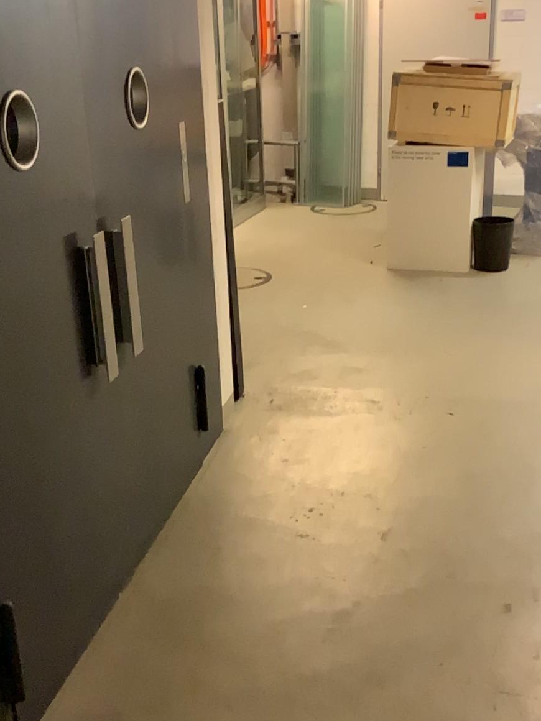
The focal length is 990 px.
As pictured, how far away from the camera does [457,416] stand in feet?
15.2

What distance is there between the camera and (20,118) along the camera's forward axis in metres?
2.48

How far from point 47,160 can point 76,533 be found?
1.09 meters

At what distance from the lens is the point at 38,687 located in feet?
8.93

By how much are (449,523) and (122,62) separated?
1988 millimetres

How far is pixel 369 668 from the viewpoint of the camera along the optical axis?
2889mm

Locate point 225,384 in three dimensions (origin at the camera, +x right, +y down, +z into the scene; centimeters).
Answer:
(-20, 11, 447)

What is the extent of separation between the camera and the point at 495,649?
9.63 feet

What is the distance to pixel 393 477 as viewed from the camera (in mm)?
4063

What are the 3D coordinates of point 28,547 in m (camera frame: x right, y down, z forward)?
(-0.64, 0.50, 2.64)

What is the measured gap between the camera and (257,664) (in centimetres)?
293

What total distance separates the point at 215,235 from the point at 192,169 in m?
0.34

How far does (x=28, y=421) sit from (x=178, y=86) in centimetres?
175

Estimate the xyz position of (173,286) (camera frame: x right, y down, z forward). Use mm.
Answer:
(-378, -290, 3923)

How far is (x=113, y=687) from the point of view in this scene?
2.85 metres

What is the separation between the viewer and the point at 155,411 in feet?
12.2
